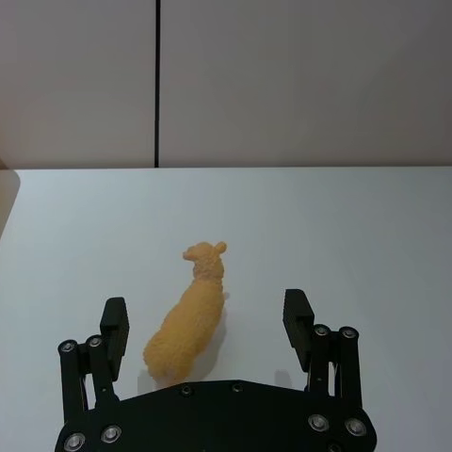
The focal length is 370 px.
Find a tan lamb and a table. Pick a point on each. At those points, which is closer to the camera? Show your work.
Tan lamb: pixel (184, 331), depth ≈ 19.3 cm
Table: pixel (366, 235), depth ≈ 36.2 cm
Depths: 19.3 < 36.2
Closer: tan lamb
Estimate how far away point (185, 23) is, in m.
0.333
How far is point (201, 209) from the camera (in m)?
0.373
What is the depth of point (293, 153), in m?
0.442
